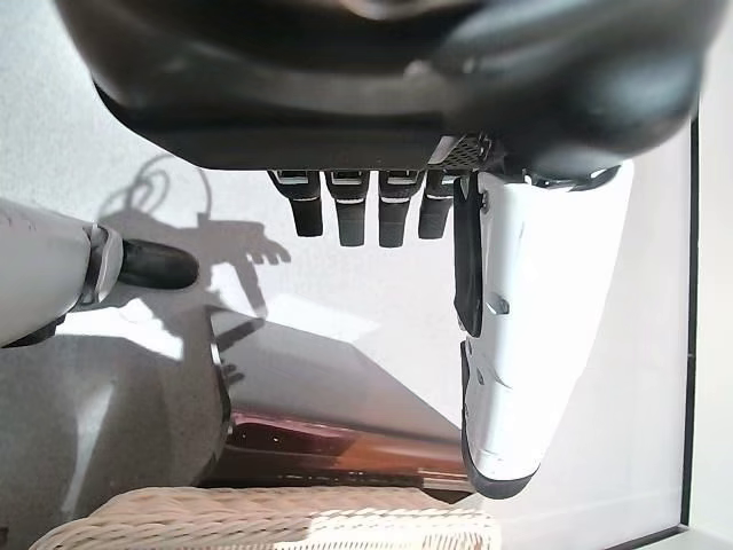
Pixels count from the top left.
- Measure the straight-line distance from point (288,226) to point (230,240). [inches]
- 4 in
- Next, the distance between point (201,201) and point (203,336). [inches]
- 9 in
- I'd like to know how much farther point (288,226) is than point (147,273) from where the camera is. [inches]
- 6 in
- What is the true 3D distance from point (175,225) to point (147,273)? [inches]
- 4 in
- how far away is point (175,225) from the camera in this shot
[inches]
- 23 in
